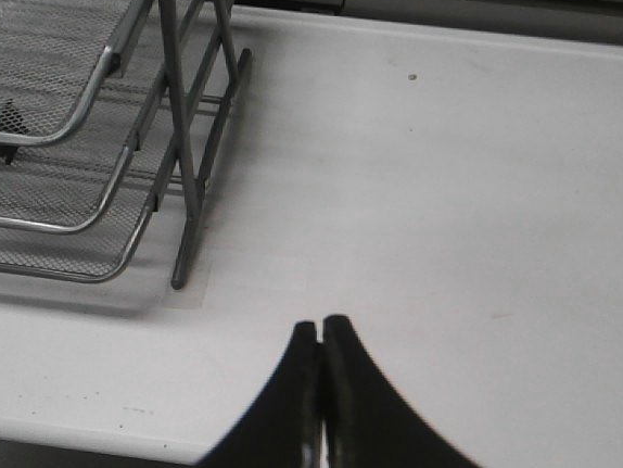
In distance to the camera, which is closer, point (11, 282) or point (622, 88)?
point (11, 282)

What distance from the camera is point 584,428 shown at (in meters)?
0.36

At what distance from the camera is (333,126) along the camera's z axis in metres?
0.51

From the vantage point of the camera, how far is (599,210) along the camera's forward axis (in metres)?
0.46

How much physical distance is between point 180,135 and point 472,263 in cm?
24.4

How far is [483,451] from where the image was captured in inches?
13.75

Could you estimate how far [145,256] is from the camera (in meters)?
0.42

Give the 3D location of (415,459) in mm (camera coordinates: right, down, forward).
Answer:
(12, 27, 64)

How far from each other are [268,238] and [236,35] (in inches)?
10.52

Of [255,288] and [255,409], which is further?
[255,288]

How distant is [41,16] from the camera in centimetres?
32.8

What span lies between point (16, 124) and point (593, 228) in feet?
1.41

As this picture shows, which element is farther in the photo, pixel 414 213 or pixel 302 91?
pixel 302 91

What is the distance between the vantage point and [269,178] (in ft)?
1.54

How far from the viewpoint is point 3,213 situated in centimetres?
32.5

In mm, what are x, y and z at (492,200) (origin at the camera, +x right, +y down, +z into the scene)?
(158, -29, 465)

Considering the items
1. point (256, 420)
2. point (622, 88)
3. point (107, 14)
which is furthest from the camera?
point (622, 88)

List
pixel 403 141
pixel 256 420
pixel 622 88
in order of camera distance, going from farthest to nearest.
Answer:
1. pixel 622 88
2. pixel 403 141
3. pixel 256 420

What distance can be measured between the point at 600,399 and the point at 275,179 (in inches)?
11.70

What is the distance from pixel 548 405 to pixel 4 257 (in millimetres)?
405

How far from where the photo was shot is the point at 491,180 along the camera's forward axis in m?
0.48

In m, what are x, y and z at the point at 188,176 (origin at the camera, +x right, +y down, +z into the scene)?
(-0.090, -0.042, 0.392)

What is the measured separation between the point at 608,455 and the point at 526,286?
0.408 feet
